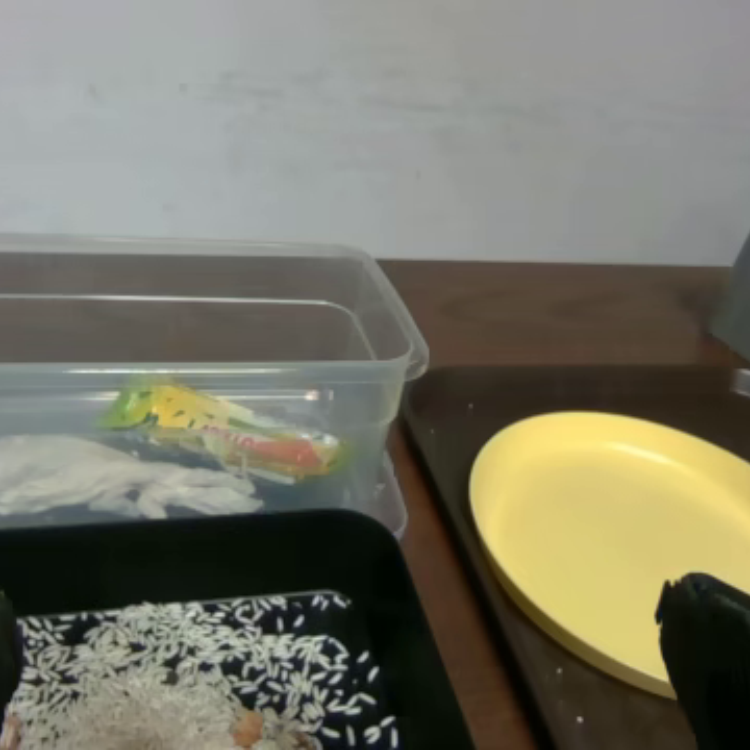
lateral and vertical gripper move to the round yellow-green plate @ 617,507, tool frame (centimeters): 15 right, 15 down
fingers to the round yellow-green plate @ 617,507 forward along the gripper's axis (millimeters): 223
